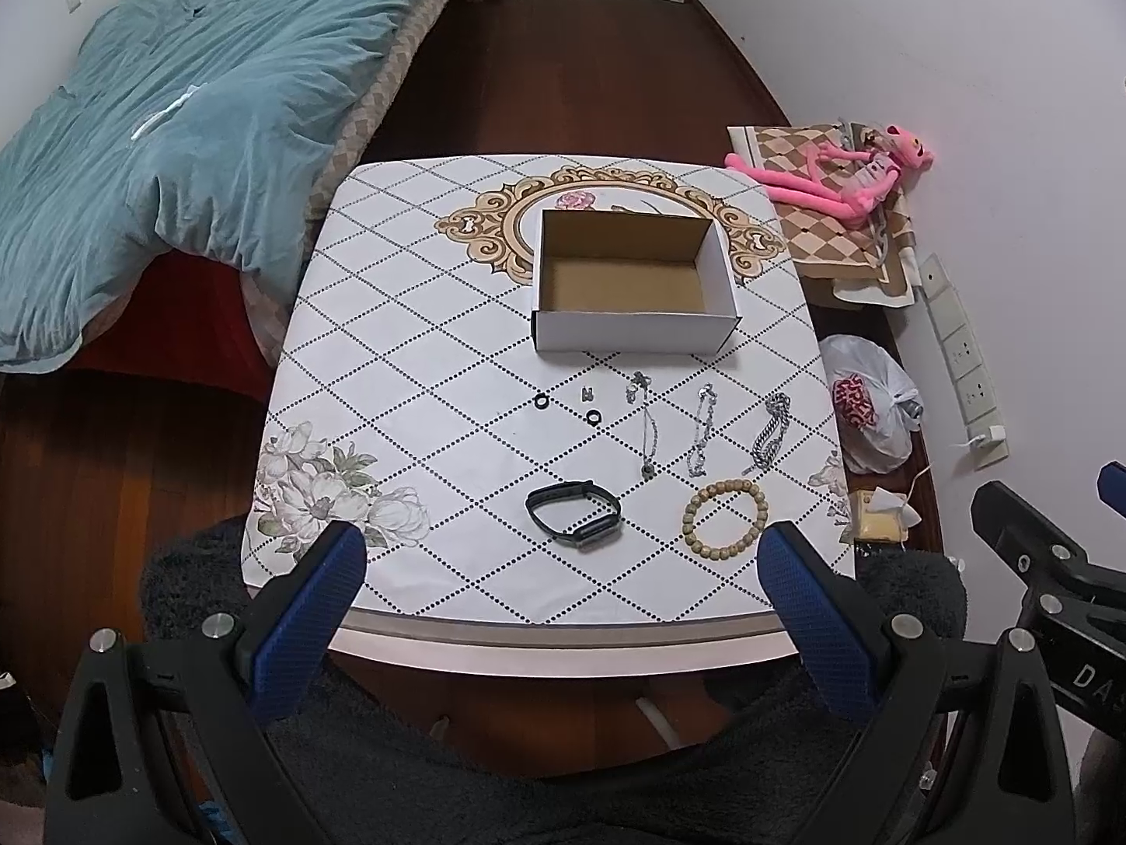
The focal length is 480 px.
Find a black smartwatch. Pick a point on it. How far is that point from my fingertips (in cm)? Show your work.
Where the fingertips would meet: at (557, 509), depth ≈ 13.1 cm
Black smartwatch: at (591, 532), depth ≈ 38.1 cm
Ahead = object depth − fingertip depth = 38.1 − 13.1 = 25.0 cm
Right of the fingertips ≈ 2.8 cm
Down from the fingertips ≈ 8.6 cm
Straight-line distance = √(ahead² + right² + down²) = √(25.0² + 2.8² + 8.6²) = 26.6 cm
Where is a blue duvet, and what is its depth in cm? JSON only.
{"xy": [280, 26], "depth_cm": 56.3}
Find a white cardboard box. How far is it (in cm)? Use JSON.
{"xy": [617, 279], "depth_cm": 48.9}
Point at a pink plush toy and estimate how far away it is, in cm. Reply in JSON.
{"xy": [897, 149], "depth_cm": 71.2}
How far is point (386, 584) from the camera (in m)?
0.357
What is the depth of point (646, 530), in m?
0.386
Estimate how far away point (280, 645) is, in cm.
6.6
